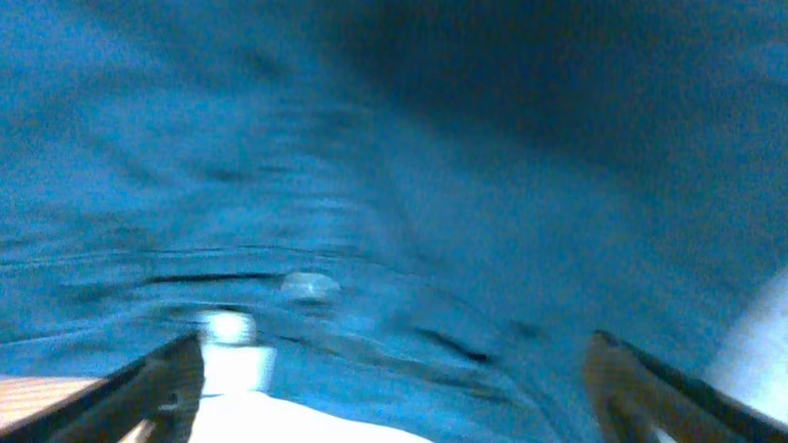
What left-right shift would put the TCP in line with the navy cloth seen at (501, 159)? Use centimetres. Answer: 5.8 centimetres to the right
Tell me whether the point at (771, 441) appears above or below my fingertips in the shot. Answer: below
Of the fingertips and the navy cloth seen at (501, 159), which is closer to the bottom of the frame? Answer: the fingertips
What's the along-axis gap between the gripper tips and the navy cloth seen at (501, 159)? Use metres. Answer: about 0.134 metres
